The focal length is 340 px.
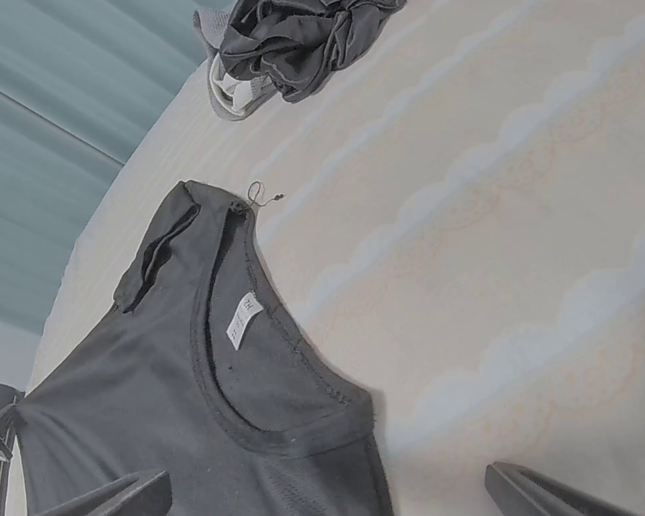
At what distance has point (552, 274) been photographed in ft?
0.33

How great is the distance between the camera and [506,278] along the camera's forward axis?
0.11m

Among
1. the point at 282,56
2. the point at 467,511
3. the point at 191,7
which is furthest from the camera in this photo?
the point at 191,7

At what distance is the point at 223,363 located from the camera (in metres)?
0.19

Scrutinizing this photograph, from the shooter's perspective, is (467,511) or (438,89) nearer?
(467,511)

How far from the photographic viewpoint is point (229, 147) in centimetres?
36.8

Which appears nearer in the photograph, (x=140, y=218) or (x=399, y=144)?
(x=399, y=144)

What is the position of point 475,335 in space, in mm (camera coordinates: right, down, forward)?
(51, 25, 108)

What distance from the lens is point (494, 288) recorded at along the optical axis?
111 mm

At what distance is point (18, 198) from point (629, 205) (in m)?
2.20

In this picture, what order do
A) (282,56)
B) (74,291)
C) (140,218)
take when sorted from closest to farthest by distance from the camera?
(282,56)
(140,218)
(74,291)

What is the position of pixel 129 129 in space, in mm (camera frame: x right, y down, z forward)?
(-880, -610, 1437)

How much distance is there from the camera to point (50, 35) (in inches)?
41.51

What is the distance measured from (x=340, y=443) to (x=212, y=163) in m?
0.35

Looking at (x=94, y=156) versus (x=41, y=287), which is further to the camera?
(x=41, y=287)

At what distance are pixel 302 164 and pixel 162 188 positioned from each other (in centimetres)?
36.3

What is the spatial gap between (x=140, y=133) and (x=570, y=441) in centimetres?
177.7

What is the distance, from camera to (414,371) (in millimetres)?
116

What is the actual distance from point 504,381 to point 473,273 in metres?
0.04

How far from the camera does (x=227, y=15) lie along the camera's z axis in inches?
13.85

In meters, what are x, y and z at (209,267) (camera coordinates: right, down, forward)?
(-0.084, 0.006, 0.249)

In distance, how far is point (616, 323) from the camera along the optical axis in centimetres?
8.0

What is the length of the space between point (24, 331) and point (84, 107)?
1.84 metres
